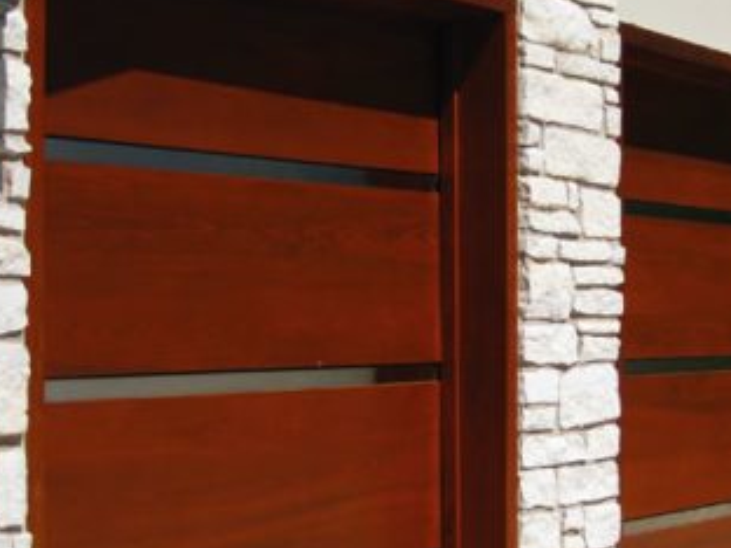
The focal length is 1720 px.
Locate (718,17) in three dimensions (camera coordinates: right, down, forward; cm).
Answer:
(148, -108, 717)

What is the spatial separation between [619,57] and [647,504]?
6.04 feet

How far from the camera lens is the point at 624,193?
678 centimetres

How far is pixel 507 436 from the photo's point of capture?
5695mm

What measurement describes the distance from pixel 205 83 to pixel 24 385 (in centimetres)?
134

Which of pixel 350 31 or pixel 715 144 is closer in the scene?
pixel 350 31

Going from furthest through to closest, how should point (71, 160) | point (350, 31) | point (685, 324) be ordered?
point (685, 324), point (350, 31), point (71, 160)

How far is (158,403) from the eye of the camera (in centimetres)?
487

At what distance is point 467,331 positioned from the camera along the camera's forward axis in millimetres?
5854

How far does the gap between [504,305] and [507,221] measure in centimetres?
28

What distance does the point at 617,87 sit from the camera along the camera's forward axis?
20.6 feet

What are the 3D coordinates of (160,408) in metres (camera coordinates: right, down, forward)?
(-0.57, 0.38, 4.88)

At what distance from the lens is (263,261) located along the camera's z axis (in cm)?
521

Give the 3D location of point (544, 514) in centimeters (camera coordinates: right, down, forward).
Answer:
(61, 82, 581)

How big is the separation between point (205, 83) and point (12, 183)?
1.13 meters

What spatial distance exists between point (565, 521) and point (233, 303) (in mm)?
1556

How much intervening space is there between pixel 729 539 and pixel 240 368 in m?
3.20

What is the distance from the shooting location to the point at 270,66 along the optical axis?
208 inches

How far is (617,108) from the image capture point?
20.7 feet

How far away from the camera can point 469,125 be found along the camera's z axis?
5.89 metres

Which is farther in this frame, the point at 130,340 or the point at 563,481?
the point at 563,481

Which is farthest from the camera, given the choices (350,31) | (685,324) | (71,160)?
(685,324)
